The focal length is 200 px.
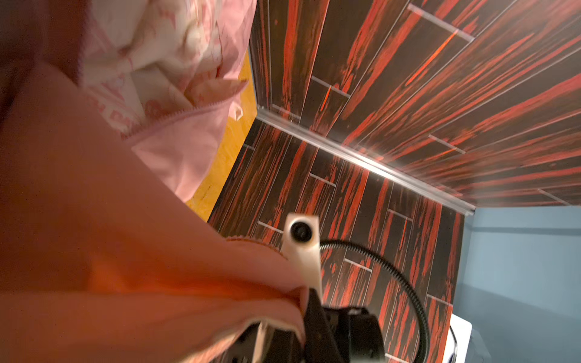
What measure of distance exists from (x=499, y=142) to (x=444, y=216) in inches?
17.38

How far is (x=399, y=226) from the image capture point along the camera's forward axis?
0.788 metres

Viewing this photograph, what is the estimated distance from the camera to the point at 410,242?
2.564 ft

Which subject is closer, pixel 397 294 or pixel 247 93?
pixel 247 93

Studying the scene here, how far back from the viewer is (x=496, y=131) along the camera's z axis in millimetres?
434

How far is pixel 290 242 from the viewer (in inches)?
7.98

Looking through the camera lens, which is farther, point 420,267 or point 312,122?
point 420,267

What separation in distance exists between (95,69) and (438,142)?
65.0 centimetres

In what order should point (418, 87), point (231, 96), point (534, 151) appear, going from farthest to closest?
point (534, 151)
point (418, 87)
point (231, 96)

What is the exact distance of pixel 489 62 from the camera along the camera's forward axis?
1.049 feet

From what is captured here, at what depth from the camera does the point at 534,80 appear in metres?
0.317

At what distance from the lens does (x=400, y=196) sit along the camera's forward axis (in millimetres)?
813

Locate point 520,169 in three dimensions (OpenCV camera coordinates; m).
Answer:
(0.551, -0.039, 0.508)

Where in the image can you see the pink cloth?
[94, 219]

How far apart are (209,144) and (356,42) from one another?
31.9 cm

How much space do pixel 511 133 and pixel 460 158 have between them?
0.145 metres

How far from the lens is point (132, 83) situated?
18.7 centimetres

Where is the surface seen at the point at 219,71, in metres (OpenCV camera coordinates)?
(-0.130, -0.173, 0.331)
